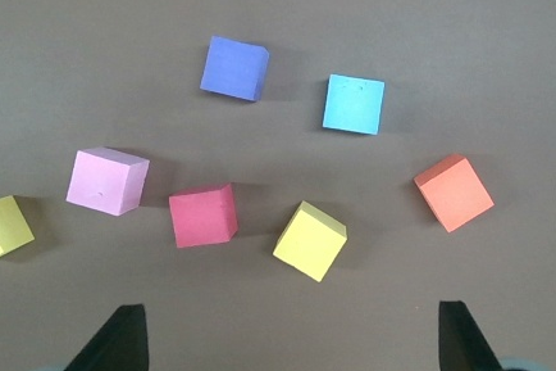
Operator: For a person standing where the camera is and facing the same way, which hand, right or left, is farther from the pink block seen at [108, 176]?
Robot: right
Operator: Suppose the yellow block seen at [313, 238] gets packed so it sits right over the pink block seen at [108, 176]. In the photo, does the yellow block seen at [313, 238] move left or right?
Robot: left
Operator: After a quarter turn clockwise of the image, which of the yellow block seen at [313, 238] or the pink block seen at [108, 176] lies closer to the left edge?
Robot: the yellow block
